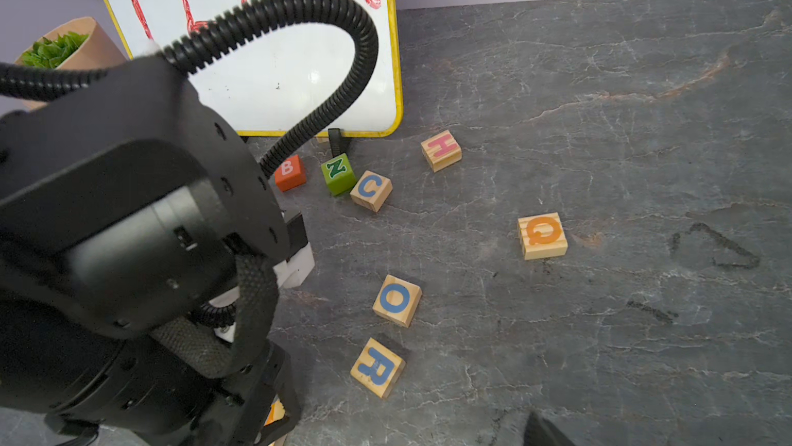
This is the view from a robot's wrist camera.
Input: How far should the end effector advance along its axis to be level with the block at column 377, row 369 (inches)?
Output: 5.0 inches.
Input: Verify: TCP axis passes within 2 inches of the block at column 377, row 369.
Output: No.
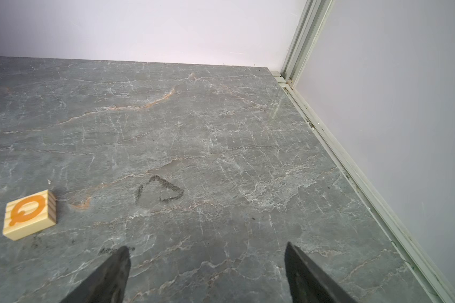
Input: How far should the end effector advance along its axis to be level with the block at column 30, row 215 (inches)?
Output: 2.0 inches.
